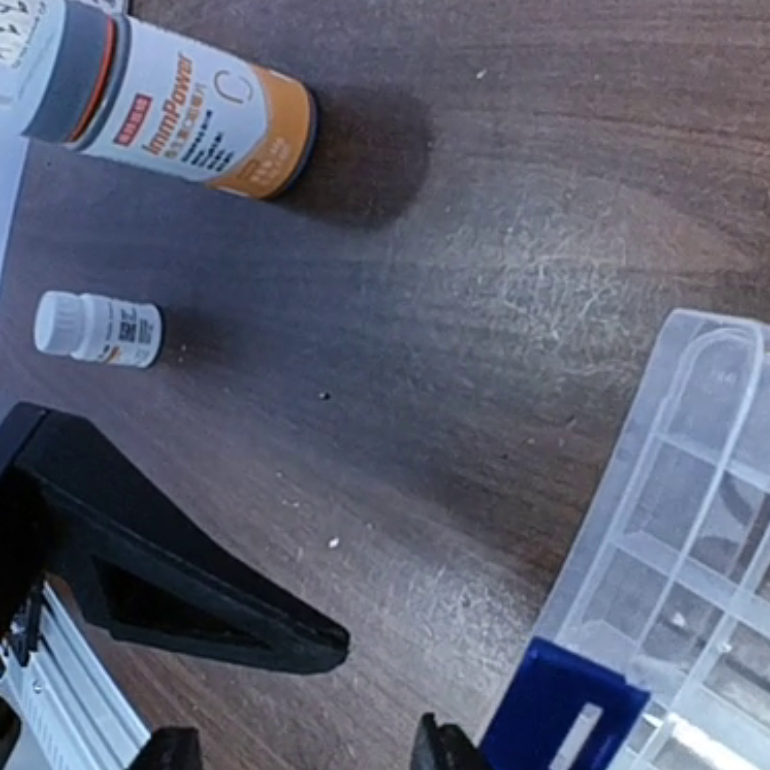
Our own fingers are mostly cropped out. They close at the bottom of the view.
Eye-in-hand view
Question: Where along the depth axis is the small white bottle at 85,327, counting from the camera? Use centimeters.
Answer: 32.2

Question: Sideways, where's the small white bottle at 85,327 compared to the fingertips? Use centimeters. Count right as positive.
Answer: -10.2

